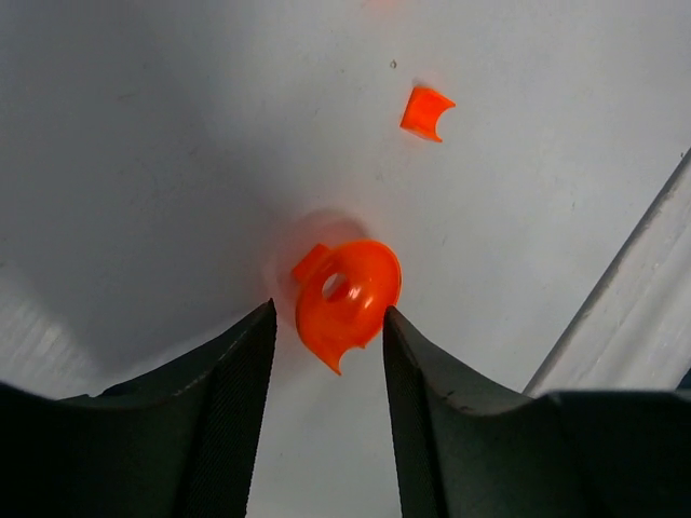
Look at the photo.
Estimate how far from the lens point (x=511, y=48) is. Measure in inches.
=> 7.1 inches.
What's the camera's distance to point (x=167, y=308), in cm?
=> 13.4 centimetres.
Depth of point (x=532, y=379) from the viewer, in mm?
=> 341 millimetres.
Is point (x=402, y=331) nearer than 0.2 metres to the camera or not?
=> Yes.
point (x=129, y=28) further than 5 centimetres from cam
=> Yes.
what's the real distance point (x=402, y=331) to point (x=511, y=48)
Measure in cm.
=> 14.0 centimetres.
